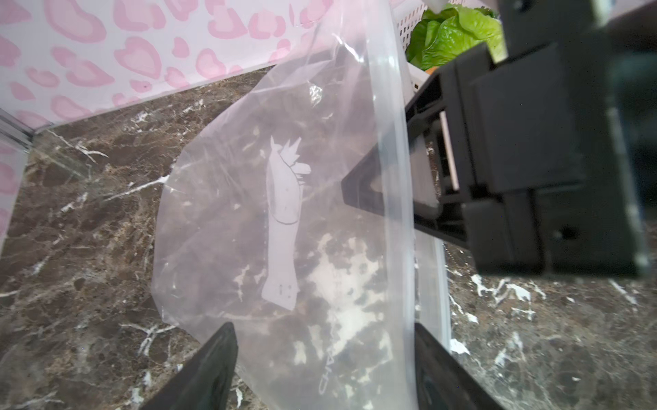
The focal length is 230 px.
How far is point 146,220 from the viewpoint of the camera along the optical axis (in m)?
0.36

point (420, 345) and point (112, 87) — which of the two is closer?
point (420, 345)

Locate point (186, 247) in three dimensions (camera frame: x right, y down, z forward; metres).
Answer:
(-0.193, 0.059, 0.333)

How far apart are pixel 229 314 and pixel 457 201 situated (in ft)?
0.99

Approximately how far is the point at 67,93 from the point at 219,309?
523 mm

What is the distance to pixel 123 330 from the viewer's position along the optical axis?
0.984ft

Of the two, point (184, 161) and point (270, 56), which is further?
point (270, 56)

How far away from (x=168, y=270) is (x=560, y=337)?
0.50m

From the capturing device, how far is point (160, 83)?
1.609ft

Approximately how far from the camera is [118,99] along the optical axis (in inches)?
19.02

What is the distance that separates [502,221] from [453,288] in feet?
0.92

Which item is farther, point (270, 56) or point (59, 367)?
point (270, 56)

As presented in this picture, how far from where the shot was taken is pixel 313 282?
0.998 ft

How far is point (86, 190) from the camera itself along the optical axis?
394 mm

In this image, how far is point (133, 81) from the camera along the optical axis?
47.3cm

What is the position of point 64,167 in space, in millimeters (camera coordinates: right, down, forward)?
(-465, -63, 418)

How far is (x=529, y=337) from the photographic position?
268mm
